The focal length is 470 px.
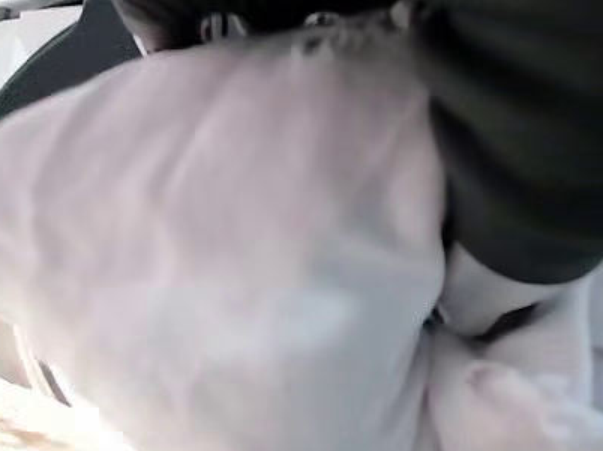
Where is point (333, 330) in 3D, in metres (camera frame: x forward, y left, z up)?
(0.068, -0.005, -0.015)

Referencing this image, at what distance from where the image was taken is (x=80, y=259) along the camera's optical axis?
76 millimetres

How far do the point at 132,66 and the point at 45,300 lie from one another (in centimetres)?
4.1

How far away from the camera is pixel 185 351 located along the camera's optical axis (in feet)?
0.232

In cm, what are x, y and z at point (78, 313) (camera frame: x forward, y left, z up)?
(7.6, 3.7, -1.5)

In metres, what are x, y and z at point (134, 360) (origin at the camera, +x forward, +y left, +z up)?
(0.073, 0.027, -0.022)

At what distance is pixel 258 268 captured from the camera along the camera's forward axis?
6.9 centimetres

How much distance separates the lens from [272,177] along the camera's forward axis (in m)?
0.070

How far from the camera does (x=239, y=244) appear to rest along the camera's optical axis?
2.76 inches

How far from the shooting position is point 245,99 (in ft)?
0.238

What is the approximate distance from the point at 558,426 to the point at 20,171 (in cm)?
9.4

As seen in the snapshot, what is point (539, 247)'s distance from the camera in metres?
0.064

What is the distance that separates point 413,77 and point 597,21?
0.025m

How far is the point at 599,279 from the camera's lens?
86 mm

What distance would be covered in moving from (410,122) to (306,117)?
15 mm

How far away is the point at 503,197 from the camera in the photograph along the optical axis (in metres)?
0.062

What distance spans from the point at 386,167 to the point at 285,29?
0.087 feet
